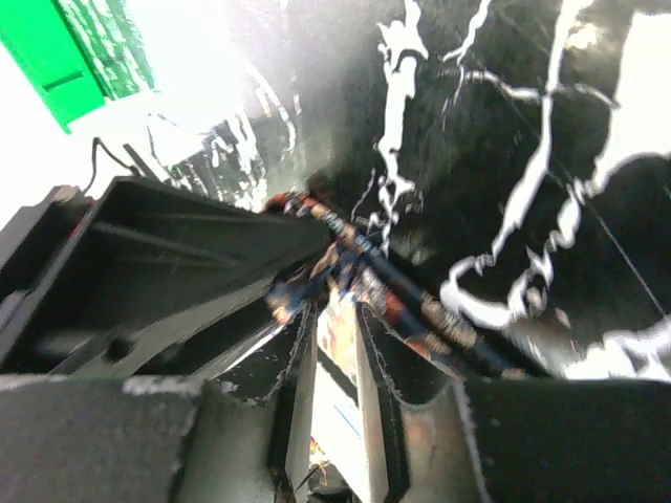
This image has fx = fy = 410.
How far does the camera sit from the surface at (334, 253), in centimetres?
~15.3 centimeters
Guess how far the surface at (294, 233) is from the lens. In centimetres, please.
~14.9 centimeters
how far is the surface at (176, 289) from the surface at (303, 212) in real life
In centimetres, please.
~5.7 centimeters
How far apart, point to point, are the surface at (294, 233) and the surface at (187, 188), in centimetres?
~26.8 centimeters
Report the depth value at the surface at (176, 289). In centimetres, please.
~13.3 centimeters
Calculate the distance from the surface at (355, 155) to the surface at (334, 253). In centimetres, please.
~4.4 centimeters
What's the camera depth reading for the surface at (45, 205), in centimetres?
~13.6 centimeters
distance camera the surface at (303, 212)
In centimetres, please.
~16.4 centimeters
